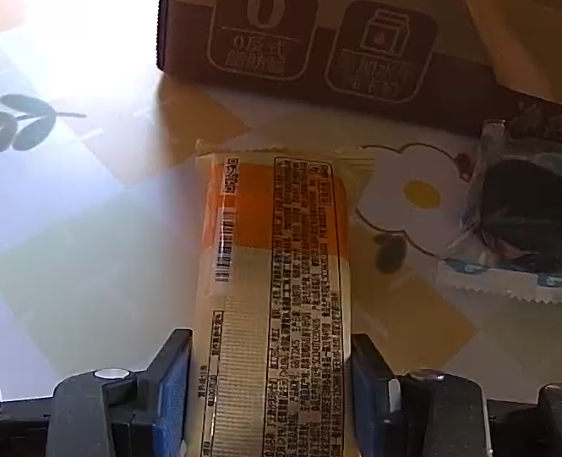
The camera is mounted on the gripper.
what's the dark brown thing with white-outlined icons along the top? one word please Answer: box
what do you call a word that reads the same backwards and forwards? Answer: a palindrome
Who's farther from the camera here, the surface at column 417, row 204 or the orange snack bar at column 270, row 294? Answer: The farther one is the surface at column 417, row 204.
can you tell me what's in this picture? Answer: a gripper is around an orange and cream wrapped packet on a patterned surface, with a brown box and a clear packet holding something dark nearby.
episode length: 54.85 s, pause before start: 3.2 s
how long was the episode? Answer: the episode was 54.85 s long.
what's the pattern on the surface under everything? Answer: it has pale diamond shapes with flowers and leaves on it.
